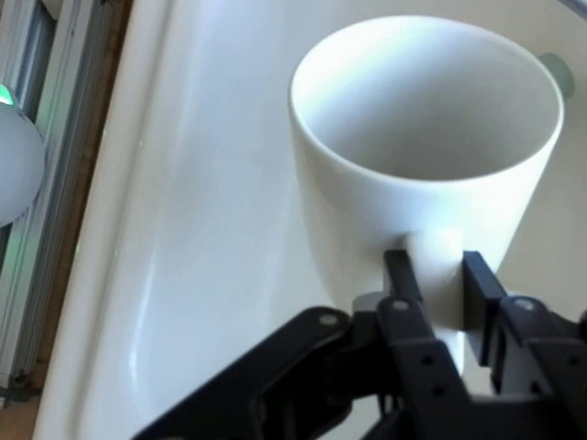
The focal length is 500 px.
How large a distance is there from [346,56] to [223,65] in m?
0.317

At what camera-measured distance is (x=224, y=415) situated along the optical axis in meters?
0.091

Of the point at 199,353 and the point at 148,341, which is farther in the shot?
the point at 199,353

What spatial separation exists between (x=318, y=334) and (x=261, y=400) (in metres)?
0.024

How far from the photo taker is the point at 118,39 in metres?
0.601

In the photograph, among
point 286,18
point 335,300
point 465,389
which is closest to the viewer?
point 465,389

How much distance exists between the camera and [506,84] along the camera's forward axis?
0.603 feet

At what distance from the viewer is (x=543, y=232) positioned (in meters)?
0.535

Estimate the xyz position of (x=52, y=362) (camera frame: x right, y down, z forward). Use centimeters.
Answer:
(-19.5, 11.7, 43.0)

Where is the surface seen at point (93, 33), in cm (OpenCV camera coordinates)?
(-21.7, -20.5, 57.7)

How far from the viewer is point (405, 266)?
0.152m

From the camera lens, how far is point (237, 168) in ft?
1.799

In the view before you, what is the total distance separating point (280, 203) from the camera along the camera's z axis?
0.609 m

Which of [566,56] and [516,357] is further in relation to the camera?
[566,56]

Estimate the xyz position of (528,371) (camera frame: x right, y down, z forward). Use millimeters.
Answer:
(49, 32, 100)

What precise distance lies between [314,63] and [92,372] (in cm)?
34.1

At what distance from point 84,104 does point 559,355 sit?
0.573 meters

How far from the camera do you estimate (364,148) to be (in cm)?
21.9

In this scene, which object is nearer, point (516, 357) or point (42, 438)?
point (516, 357)

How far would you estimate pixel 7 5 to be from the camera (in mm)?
595

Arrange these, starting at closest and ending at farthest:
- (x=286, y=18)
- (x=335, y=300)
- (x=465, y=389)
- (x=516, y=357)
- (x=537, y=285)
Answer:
(x=465, y=389), (x=516, y=357), (x=335, y=300), (x=537, y=285), (x=286, y=18)

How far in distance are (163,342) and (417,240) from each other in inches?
14.40

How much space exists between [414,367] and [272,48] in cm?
54.1
